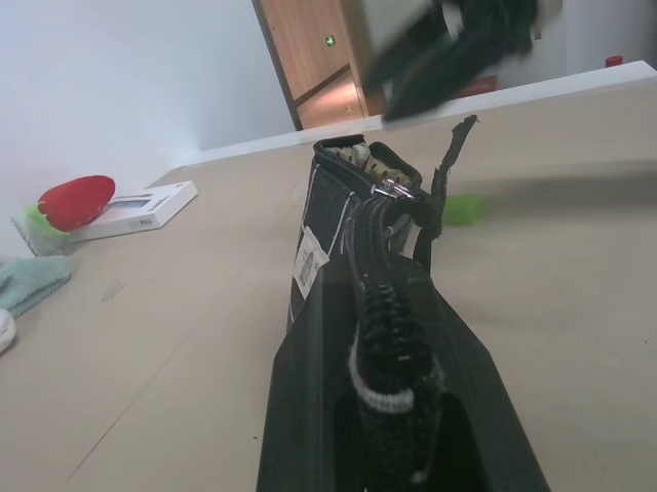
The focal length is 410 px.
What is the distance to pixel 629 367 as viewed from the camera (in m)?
0.169

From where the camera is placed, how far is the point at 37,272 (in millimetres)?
430

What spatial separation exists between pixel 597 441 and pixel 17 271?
20.06 inches

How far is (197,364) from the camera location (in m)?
0.260

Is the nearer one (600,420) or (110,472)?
(600,420)

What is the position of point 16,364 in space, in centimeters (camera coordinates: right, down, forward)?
(-25.6, 9.6, 33.0)

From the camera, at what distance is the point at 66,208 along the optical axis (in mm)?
521

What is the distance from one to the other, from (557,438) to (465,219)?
0.573ft

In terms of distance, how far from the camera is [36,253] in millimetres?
544

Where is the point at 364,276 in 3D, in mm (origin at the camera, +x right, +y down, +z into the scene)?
(6, 5, 70)

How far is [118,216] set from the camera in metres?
0.539

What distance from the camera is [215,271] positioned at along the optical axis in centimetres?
36.4

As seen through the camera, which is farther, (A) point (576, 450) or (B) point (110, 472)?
(B) point (110, 472)

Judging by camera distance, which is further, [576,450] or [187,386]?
[187,386]

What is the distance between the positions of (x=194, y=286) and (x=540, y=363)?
272 mm

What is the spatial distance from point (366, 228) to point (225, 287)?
26.8 centimetres

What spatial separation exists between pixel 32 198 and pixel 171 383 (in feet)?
1.487

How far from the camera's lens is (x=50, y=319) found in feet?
1.264

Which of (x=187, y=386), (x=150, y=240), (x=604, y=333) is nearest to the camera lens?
(x=604, y=333)

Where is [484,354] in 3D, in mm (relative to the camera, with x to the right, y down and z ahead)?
(26, 18, 67)

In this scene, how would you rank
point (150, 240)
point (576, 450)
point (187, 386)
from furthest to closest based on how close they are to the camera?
1. point (150, 240)
2. point (187, 386)
3. point (576, 450)

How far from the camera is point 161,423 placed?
0.734ft

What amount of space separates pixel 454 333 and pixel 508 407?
0.044 feet
